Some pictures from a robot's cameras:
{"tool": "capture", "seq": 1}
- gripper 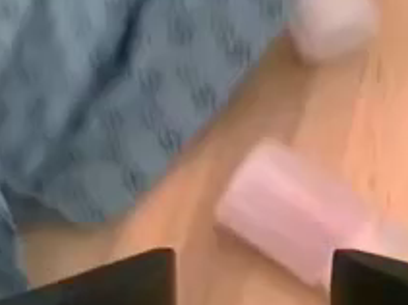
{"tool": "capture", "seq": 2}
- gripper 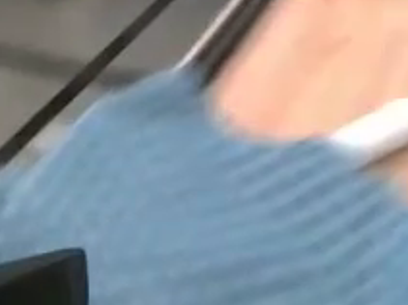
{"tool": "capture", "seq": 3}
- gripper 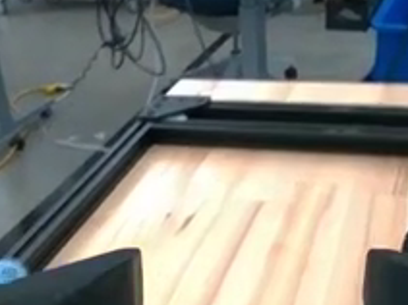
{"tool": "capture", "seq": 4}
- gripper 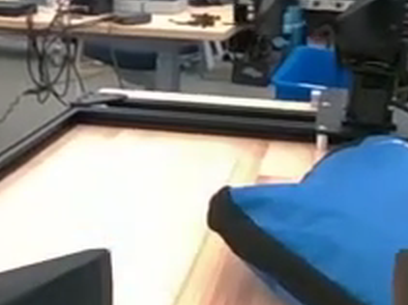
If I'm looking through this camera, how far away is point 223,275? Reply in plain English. Around 18.4 inches.
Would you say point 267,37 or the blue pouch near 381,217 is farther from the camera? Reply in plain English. My answer is point 267,37.
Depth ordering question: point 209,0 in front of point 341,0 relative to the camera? No
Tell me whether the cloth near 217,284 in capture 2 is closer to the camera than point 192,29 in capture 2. Yes
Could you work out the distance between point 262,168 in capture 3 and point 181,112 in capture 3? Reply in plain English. Close to 5.2 inches.
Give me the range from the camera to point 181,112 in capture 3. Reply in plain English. 26.1 inches or so.
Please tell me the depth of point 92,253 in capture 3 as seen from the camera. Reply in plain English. Close to 18.8 inches.
